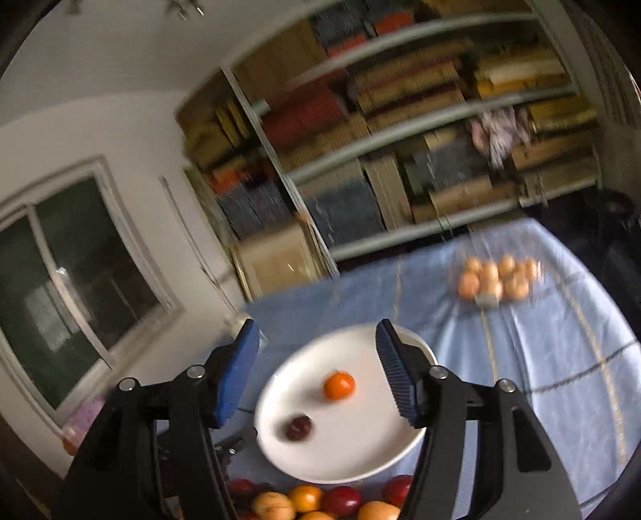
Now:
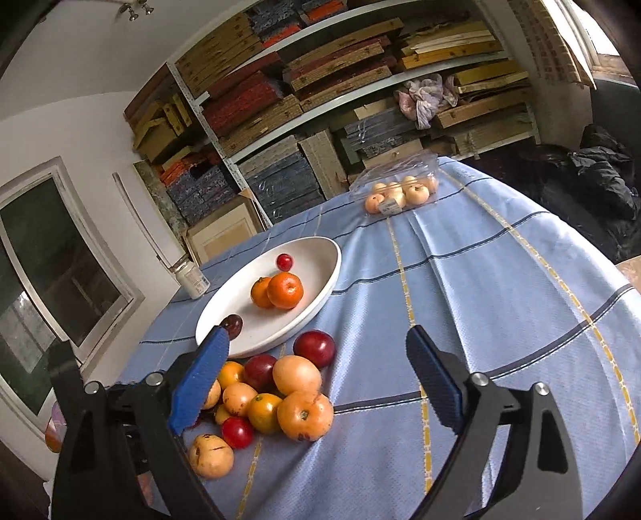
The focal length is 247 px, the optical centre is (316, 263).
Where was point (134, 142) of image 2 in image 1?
[185, 146]
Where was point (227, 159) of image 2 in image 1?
[284, 175]
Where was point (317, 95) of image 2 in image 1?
[386, 117]
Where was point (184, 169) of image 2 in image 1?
[237, 180]
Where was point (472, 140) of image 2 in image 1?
[541, 183]
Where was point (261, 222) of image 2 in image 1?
[317, 248]
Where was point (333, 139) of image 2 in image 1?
[399, 165]
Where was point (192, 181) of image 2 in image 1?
[245, 193]
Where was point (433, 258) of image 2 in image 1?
[531, 393]
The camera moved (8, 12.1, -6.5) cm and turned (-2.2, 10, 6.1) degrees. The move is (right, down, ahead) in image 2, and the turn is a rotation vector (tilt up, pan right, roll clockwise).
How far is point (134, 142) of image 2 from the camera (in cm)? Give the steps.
Match in image 1: (185, 146)
Lens distortion: too large to triangulate
Estimated depth ~ 133.6 cm
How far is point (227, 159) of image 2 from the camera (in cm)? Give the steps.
Match in image 1: (284, 175)
Lens distortion: too large to triangulate
Estimated depth ~ 135.7 cm
